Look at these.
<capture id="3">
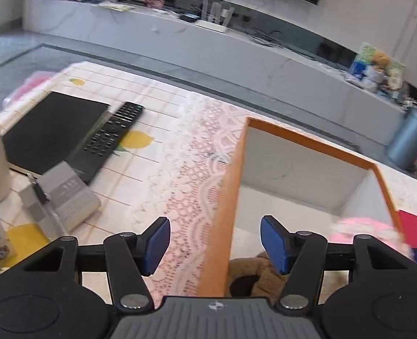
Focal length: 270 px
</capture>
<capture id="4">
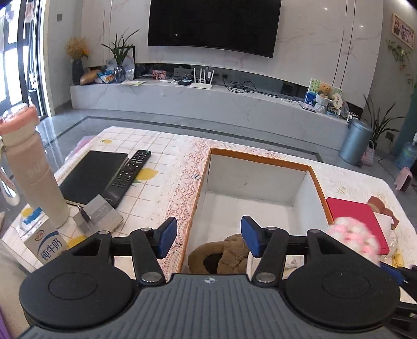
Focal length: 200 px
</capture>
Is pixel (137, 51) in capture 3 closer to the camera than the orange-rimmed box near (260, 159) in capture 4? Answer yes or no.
No
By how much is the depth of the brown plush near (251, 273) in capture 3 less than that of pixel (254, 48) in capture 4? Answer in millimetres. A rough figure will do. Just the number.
1186
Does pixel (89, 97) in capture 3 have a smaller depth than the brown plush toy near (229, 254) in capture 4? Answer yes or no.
No
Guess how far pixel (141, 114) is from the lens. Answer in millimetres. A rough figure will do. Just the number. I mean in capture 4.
1815
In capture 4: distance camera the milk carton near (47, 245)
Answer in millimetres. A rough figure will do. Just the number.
211
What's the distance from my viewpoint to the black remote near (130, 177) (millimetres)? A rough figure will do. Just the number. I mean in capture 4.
435
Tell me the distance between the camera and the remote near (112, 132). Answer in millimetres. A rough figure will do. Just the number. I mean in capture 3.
418
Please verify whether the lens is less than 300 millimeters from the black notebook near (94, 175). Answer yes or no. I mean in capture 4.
No
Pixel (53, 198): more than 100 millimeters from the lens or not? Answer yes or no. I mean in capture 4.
Yes
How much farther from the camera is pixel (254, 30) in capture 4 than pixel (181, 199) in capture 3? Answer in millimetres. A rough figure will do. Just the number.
948
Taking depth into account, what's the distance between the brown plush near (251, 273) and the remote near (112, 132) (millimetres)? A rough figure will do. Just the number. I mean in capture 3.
306
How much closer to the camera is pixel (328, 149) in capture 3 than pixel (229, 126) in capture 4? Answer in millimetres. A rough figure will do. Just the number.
1386
